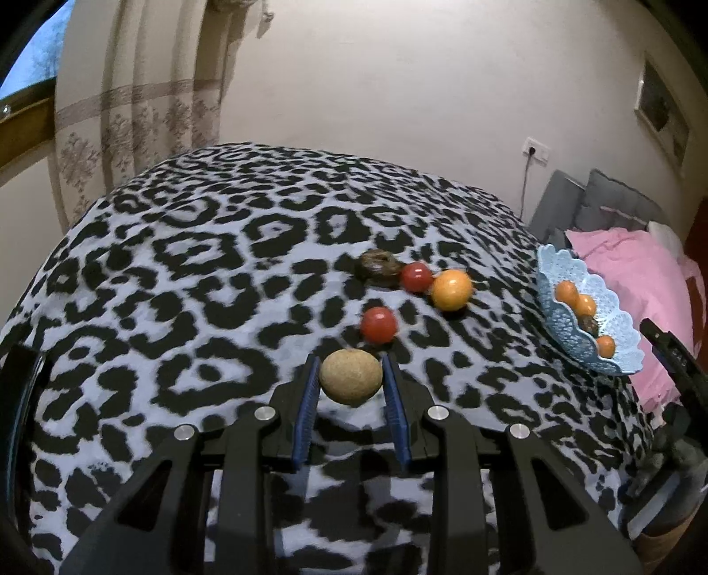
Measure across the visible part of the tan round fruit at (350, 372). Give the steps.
True size ≈ 2.5 cm
Edges: (347, 405), (354, 348)
Apparent size = √((354 − 347)² + (405 − 348)²) = 57 px
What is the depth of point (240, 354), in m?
0.169
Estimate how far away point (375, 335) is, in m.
0.192
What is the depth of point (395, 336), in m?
0.212
